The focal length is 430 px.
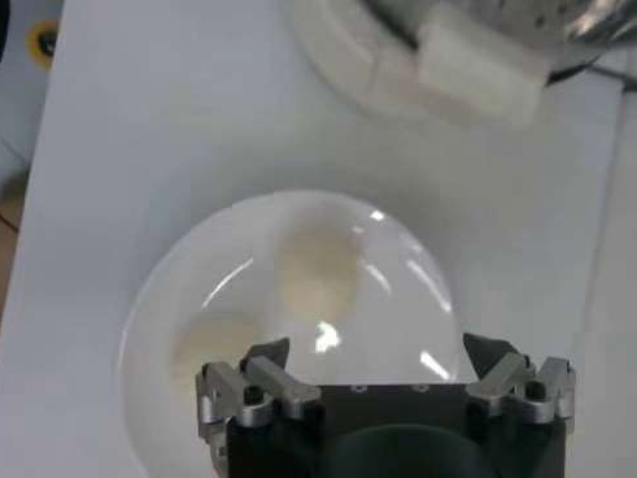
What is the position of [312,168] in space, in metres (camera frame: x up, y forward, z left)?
(0.068, 0.414, 0.005)

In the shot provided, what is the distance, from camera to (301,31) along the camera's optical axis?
403 mm

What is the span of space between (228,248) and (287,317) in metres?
0.084

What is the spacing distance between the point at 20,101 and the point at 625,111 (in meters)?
0.965

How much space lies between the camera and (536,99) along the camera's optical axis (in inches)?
9.59

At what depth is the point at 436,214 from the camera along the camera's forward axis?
17.52 inches

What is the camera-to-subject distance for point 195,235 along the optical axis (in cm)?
37.3

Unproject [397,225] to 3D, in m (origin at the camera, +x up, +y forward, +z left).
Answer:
(0.013, 0.411, -0.077)

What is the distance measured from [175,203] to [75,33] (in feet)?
0.512

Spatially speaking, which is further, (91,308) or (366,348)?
(366,348)

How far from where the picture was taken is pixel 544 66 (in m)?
0.239

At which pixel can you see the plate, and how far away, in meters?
[151,338], 0.371 meters

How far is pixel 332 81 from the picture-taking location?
16.16 inches

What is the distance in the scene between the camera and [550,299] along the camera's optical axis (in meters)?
0.481

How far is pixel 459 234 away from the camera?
452mm

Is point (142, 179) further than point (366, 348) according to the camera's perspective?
No

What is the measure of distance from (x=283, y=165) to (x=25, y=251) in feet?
0.725

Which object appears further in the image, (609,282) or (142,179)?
(609,282)
